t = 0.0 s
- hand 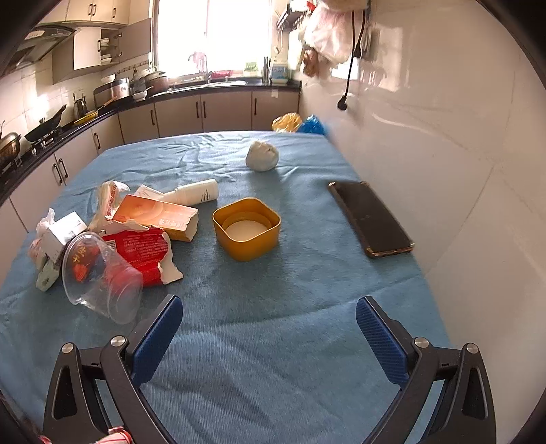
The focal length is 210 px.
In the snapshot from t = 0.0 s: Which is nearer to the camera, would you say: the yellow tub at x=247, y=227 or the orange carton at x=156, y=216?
The orange carton
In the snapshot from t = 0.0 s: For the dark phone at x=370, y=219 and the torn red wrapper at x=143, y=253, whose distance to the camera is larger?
The dark phone
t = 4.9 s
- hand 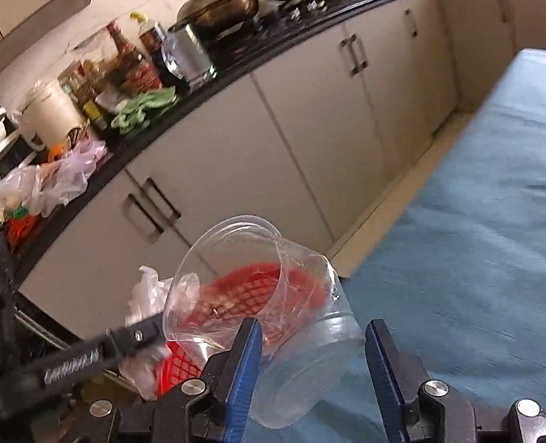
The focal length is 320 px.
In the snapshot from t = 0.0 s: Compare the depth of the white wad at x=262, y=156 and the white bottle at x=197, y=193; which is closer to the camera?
The white bottle
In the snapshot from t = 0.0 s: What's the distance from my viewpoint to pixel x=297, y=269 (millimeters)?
222 millimetres
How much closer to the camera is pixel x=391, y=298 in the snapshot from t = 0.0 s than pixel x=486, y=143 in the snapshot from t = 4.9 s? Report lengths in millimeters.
45 millimetres
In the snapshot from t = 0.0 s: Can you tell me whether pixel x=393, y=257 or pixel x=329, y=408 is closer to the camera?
Pixel x=329, y=408
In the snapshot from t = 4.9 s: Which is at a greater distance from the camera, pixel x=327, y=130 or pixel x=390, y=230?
Pixel x=327, y=130
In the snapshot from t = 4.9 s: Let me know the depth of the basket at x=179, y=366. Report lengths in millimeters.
326 millimetres
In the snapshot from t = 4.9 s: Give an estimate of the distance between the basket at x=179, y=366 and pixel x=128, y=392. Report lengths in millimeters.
885 millimetres
